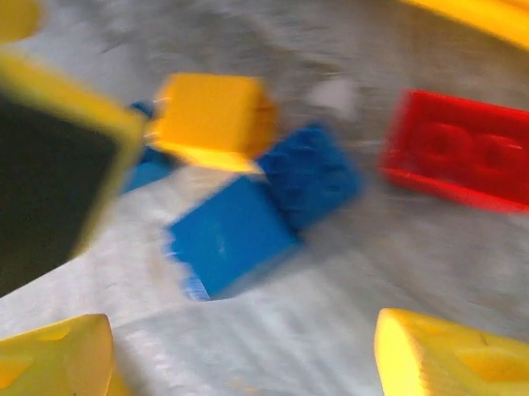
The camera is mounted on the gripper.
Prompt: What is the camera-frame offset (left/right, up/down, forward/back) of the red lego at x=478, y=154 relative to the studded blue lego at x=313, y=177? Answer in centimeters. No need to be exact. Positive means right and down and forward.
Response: (5, -1, -2)

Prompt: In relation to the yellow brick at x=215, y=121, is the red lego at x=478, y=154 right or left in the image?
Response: right

